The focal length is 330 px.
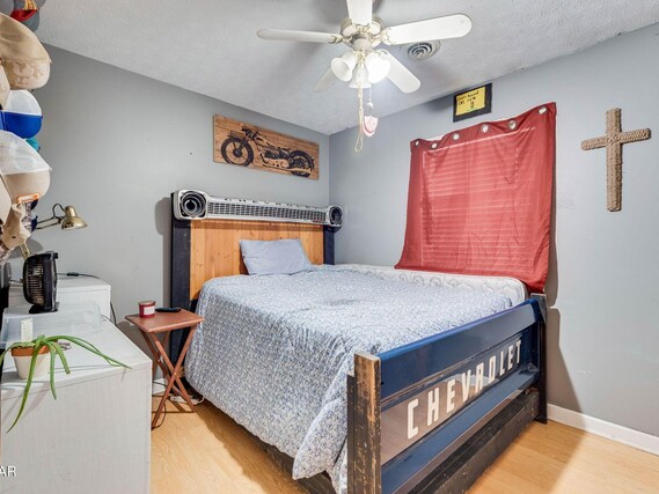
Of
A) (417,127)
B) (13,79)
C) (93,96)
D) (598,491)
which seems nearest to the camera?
(13,79)

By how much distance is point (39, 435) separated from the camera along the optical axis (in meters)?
0.93

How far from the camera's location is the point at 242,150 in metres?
3.09

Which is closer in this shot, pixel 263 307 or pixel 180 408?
pixel 263 307

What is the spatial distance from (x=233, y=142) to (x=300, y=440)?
2532 millimetres

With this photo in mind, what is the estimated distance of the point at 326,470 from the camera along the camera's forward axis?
3.97 ft

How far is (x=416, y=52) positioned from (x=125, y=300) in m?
2.67

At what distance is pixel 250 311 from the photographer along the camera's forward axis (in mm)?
1836

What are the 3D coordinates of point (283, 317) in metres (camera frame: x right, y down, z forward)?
(-0.22, 0.34, 1.60)

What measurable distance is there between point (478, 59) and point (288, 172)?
198 cm

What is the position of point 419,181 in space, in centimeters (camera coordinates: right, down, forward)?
(80, -58, 289)

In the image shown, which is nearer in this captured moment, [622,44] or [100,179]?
[622,44]

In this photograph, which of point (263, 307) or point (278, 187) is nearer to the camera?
point (263, 307)

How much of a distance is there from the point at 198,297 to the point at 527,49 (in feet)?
9.55

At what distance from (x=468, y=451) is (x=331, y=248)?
2.53 m

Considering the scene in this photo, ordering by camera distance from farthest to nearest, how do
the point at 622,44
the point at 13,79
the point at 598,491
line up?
the point at 622,44
the point at 598,491
the point at 13,79

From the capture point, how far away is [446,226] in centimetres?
271

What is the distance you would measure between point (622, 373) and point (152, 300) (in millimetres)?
3181

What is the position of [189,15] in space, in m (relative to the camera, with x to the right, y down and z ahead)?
(-0.78, -1.29, 1.84)

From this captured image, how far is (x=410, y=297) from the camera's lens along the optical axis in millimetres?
1989

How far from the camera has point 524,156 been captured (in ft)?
7.55

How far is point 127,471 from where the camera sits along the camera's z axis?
1.07 meters

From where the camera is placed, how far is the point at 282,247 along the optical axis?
3.09m
